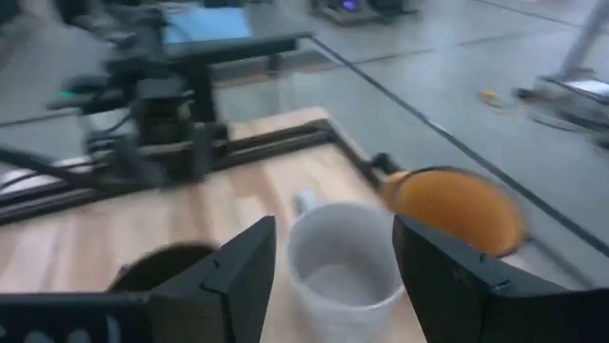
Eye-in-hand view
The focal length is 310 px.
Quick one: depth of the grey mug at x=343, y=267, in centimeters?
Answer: About 33.8 centimeters
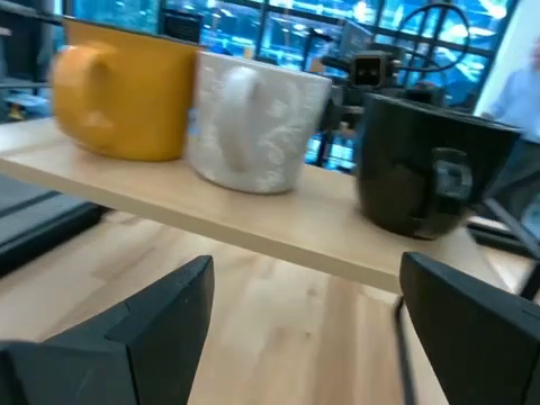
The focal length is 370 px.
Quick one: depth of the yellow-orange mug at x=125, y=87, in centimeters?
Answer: About 25.9 centimeters
